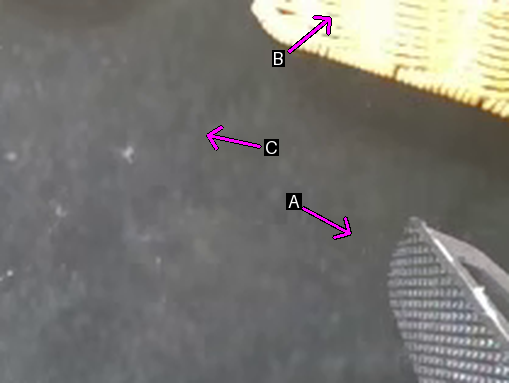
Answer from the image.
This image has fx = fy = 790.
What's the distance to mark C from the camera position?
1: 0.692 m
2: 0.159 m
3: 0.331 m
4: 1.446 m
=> 3
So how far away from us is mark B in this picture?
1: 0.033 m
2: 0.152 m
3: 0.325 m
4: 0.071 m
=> 3
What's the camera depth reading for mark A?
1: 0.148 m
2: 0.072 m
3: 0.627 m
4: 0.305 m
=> 4
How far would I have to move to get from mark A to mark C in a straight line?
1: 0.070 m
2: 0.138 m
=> 1
